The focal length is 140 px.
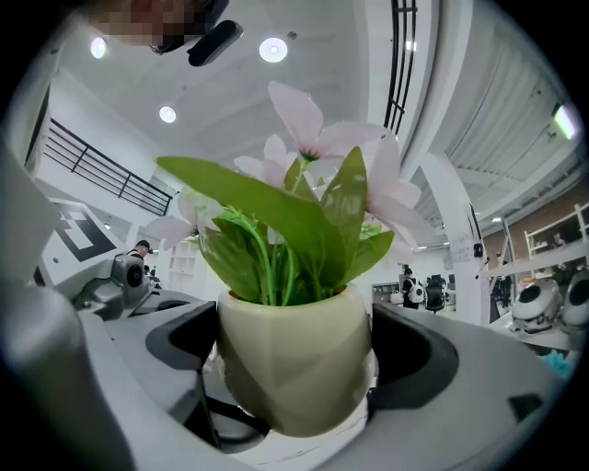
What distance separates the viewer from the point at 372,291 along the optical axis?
368.8cm

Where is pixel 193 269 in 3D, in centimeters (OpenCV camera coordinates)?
(-181.6, 63.6, 213.1)

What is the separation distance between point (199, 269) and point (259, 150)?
4.544 metres

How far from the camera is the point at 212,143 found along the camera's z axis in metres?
4.090

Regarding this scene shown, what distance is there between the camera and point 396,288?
3526 mm

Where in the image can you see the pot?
[294,369]

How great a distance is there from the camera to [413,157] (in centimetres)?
116.0

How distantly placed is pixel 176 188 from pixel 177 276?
484.9 centimetres

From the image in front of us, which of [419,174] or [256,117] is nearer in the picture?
[419,174]

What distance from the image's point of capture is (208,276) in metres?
2.273

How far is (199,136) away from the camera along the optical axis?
12.234ft

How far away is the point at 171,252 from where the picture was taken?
2355 millimetres

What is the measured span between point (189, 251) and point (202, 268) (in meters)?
0.428

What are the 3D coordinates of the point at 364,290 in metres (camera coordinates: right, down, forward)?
(2.094, 1.674, 3.755)

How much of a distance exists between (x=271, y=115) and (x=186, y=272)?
4775mm

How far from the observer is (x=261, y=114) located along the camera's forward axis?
344.3cm
